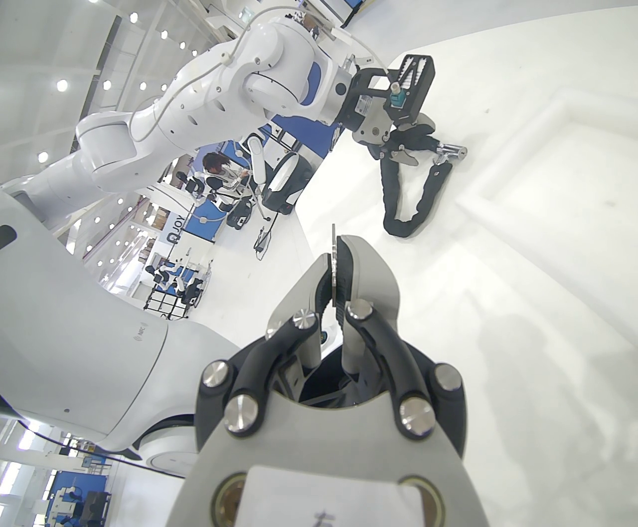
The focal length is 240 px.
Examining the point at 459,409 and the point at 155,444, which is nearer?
the point at 459,409

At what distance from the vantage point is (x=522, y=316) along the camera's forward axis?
0.727ft

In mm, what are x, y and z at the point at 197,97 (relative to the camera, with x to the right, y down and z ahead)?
(-170, -207, 299)

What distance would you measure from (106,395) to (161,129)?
1.297ft

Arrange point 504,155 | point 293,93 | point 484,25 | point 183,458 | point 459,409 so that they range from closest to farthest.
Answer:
point 459,409 < point 504,155 < point 293,93 < point 183,458 < point 484,25

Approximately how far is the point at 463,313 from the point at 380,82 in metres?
0.303

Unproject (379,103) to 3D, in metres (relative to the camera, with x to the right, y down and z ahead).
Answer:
(0.076, -0.219, 0.341)

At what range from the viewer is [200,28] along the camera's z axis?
4.719 metres

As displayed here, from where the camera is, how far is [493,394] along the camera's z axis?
209 mm

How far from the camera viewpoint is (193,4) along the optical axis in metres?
4.155

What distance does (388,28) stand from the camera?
2780mm

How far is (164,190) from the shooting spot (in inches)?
197.31

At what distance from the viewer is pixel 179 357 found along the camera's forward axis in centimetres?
38.3

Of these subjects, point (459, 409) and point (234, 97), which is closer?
point (459, 409)

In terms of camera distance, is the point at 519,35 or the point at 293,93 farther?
the point at 519,35

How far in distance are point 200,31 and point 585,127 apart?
7268 mm

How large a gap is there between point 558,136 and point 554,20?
0.248 meters

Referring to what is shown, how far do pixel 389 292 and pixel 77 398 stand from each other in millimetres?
462

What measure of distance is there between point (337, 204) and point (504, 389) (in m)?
0.469

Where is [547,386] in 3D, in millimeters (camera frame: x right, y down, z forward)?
(178, 107, 185)

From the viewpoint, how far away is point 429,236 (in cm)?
34.2

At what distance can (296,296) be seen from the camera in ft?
0.314

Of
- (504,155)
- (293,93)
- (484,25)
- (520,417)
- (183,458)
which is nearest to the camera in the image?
(520,417)
